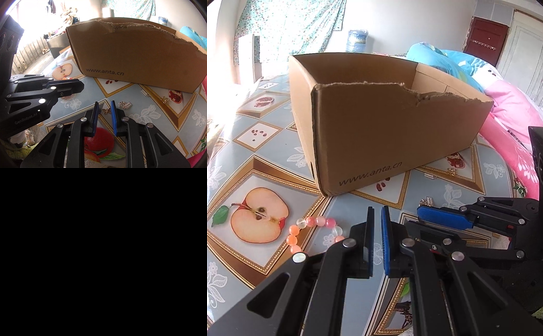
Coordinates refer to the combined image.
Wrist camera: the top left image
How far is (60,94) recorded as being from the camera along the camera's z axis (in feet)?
0.28

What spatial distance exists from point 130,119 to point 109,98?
0.206ft

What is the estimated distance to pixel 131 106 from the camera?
123 mm

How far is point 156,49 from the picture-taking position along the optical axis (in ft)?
0.28

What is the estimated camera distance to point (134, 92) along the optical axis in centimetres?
14.0

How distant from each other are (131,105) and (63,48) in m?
1.57

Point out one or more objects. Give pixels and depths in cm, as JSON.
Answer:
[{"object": "small silver bar", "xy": [144, 92], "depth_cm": 13.6}, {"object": "clasp", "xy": [165, 99], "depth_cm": 12.0}, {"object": "small bronze butterfly charm", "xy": [106, 111], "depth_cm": 12.2}]

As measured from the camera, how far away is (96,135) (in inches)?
3.85

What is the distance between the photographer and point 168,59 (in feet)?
0.29

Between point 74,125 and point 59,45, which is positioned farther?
point 59,45

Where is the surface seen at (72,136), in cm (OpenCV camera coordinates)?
(-2.9, 4.4, 5.3)

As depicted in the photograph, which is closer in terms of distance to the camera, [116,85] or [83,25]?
[83,25]

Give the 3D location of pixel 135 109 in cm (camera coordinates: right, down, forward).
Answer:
(4.8, 3.9, 12.0)

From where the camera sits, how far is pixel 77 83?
11.2 centimetres

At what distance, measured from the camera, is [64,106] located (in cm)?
13.1

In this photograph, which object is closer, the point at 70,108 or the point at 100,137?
the point at 100,137

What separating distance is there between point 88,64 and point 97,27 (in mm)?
74

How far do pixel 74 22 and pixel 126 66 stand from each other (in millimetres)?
2164
